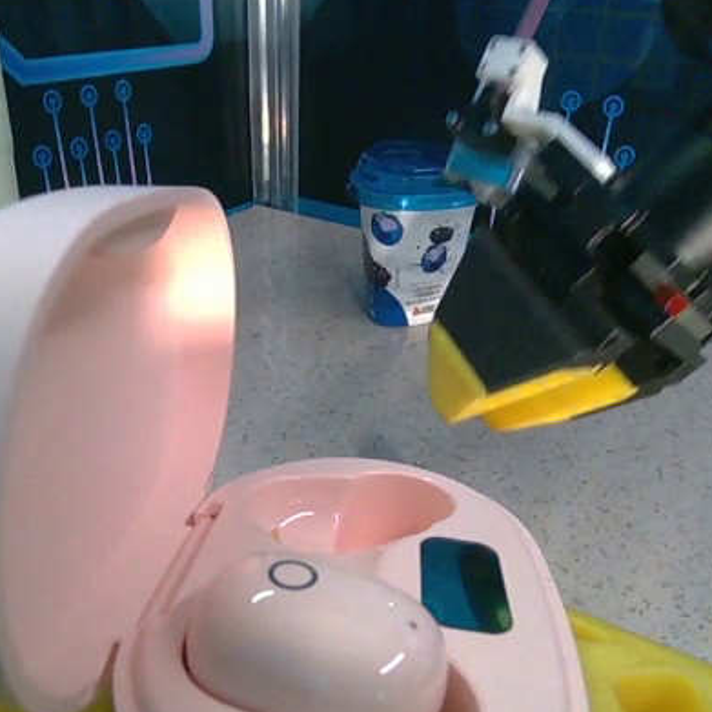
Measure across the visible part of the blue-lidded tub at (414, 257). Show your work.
Real size ≈ 7.4 cm
Edges: (363, 238), (471, 224)
Size in the image = √((471 − 363)² + (238 − 224)²) = 109 px
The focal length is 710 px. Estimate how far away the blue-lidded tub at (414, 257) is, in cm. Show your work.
Distance = focal length × real size ÷ size in the image = 710 × 7.4 ÷ 109 = 48.2 cm
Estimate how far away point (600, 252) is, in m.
0.218
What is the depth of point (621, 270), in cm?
22.5
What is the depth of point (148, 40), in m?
0.617
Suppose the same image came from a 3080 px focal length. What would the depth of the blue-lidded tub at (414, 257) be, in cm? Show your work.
Distance = focal length × real size ÷ size in the image = 3080 × 7.4 ÷ 109 = 209.1 cm
